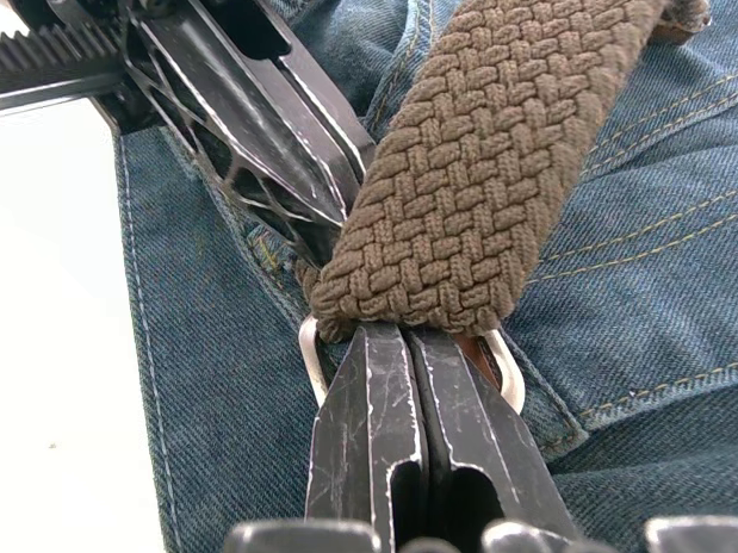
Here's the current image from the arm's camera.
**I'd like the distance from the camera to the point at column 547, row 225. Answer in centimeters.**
Maybe 7.8 cm.

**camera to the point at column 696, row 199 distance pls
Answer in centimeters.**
Looks like 12.0 cm.

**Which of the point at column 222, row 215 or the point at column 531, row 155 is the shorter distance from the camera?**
The point at column 531, row 155 is in front.

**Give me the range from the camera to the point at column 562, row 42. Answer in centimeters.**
It's about 8.1 cm away.

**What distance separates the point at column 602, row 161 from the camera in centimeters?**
Close to 13.2 cm.

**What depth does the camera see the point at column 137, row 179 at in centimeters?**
It's about 14.8 cm away.

